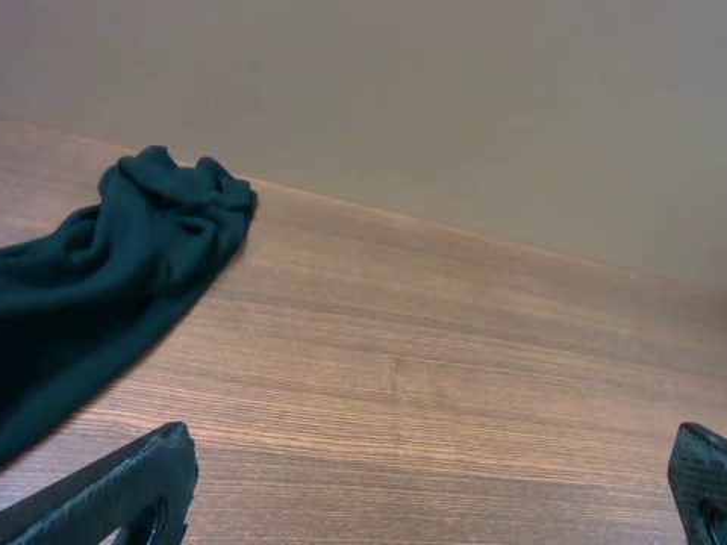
(1) Find the depth of the black garment at column 67, row 300.
Solution: Its depth is about 10.8 in.
(2) left shift needed to align gripper with the black garment at column 67, row 300? Yes or no?
Solution: yes
